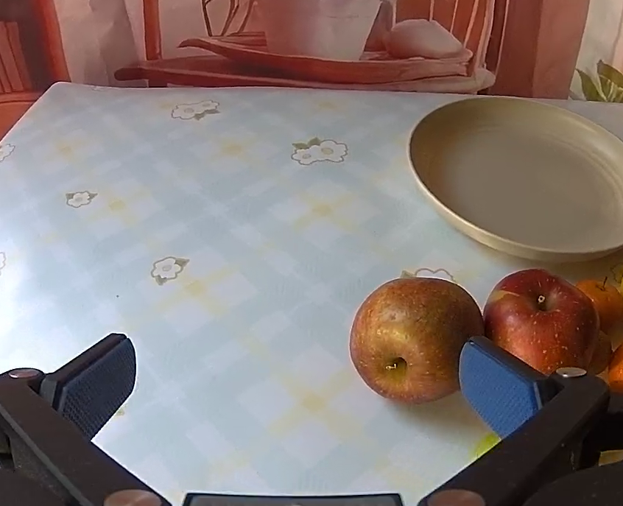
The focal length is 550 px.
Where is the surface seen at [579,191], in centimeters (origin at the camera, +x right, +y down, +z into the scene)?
(20.9, -4.5, 39.0)

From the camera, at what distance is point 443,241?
14.32 inches

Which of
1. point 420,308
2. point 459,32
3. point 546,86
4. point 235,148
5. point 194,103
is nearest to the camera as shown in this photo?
point 420,308

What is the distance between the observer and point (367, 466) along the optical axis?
0.831 ft

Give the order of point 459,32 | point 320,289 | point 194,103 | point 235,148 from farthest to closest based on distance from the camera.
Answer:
point 459,32, point 194,103, point 235,148, point 320,289

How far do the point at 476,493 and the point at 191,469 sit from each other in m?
0.218

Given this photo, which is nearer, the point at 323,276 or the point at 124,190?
the point at 323,276

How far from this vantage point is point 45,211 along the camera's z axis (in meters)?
0.393

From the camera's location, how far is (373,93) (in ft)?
1.695

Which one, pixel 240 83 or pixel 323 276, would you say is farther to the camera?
pixel 240 83

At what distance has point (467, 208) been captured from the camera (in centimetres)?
37.9

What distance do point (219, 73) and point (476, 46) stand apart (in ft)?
1.022

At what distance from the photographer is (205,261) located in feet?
1.164

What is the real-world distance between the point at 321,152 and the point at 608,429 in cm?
37.2

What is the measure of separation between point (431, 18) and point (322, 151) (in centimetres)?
25.2

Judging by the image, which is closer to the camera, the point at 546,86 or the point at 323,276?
the point at 323,276

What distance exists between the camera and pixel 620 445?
0.089 meters

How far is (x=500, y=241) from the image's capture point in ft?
1.073

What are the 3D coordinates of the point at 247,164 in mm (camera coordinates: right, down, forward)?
(-51, -70, 429)

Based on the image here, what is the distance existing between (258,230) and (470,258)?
0.143m

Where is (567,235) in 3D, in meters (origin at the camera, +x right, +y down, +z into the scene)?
(0.180, -0.010, 0.358)

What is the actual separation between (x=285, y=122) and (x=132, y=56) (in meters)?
0.282

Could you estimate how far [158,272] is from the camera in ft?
1.138
